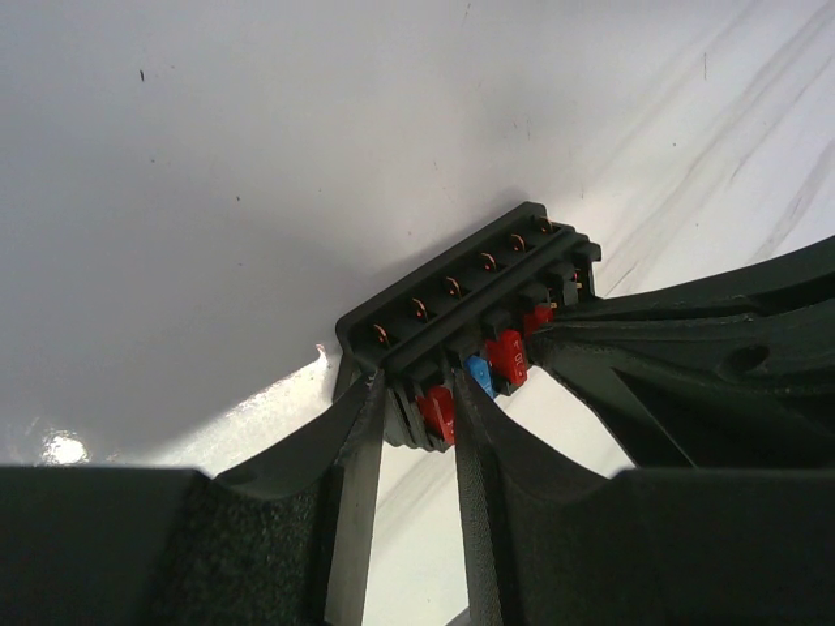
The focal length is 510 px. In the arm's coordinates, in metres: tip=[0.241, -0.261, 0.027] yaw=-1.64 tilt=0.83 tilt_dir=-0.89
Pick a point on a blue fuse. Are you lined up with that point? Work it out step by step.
Blue fuse: pixel (476, 365)
Where the gripper would land if lowered vertically: (396, 376)
Gap right in the image ≈ 0.021 m
Gap up in the image ≈ 0.002 m
Image right, in the arm's axes = (cos(yaw), sin(yaw)) = (cos(-1.64), sin(-1.64)) = (-0.069, -0.998)
Image up, in the arm's axes = (-sin(yaw), cos(yaw)) = (0.998, -0.069)
Move = gap right × image right + gap up × image up = 0.021 × (-0.069, -0.998) + 0.002 × (0.998, -0.069) = (0.001, -0.021) m
New position = tip + move = (0.241, -0.261) + (0.001, -0.021) = (0.242, -0.282) m
Length of the move = √(0.001² + (-0.021)²) = 0.021 m
Lined up (within 0.02 m)? 0.021 ≥ 0.02, so no
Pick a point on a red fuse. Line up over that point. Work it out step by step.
Red fuse: pixel (505, 352)
Where the gripper would land if lowered vertically: (396, 376)
Gap right in the image ≈ 0.030 m
Gap up in the image ≈ 0.005 m
Image right, in the arm's axes = (cos(yaw), sin(yaw)) = (cos(-1.64), sin(-1.64)) = (-0.069, -0.998)
Image up, in the arm's axes = (-sin(yaw), cos(yaw)) = (0.998, -0.069)
Move = gap right × image right + gap up × image up = 0.030 × (-0.069, -0.998) + 0.005 × (0.998, -0.069) = (0.003, -0.030) m
New position = tip + move = (0.241, -0.261) + (0.003, -0.030) = (0.244, -0.291) m
Length of the move = √(0.003² + (-0.030)²) = 0.030 m
Lined up to begin with (within 0.02 m)? 0.030 ≥ 0.02, so no
